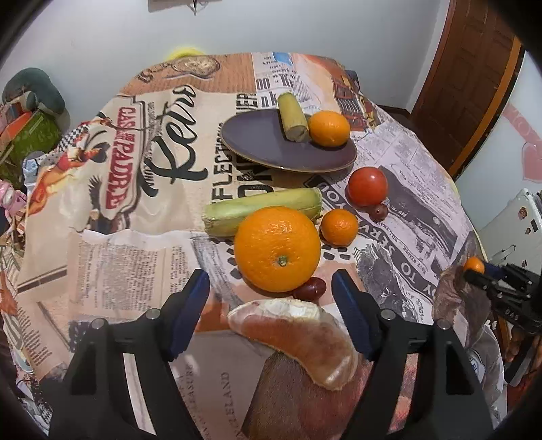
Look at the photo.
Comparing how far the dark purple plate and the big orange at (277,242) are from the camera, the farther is the dark purple plate.
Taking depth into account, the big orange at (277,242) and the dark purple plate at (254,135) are 0.203 meters apart.
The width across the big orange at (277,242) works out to 0.063 meters.
